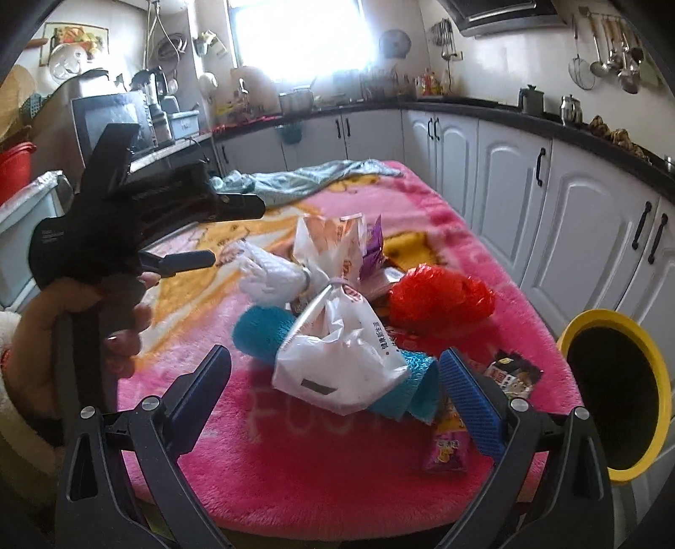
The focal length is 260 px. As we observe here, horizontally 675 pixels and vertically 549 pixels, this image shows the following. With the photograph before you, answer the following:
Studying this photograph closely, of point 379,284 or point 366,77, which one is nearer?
point 379,284

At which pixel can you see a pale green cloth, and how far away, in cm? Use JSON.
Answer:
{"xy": [307, 178], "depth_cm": 60.3}

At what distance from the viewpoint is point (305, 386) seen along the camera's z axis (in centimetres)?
12.4

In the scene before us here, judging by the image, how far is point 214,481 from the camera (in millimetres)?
136

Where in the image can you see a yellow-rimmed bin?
[569,333]

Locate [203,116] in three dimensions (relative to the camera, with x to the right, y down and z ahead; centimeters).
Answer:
(-97.3, -119.0, 144.7)

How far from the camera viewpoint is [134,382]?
8.40 inches

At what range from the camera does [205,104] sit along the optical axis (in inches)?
57.17

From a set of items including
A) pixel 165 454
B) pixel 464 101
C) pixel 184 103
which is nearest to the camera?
pixel 165 454

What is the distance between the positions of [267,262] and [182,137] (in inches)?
54.33

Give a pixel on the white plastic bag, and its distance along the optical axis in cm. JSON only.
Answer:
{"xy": [341, 359], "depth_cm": 12.8}

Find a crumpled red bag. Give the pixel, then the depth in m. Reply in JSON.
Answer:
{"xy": [438, 300], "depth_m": 0.175}

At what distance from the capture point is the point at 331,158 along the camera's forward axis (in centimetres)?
159.8

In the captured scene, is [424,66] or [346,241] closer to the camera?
[346,241]

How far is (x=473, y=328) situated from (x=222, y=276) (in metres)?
0.329

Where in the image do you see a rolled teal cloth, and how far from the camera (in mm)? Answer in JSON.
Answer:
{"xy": [262, 330], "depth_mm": 184}

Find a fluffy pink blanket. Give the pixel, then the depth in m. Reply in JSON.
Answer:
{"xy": [320, 464], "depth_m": 0.149}

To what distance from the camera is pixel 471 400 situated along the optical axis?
7.6cm

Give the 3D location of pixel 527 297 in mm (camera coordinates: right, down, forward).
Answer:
(733, 75, 788)

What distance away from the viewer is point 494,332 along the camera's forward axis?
0.702 feet

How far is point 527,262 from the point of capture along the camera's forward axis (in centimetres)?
76.2

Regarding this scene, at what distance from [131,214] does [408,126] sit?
1.737 m

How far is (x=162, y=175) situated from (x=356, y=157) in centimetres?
170.7
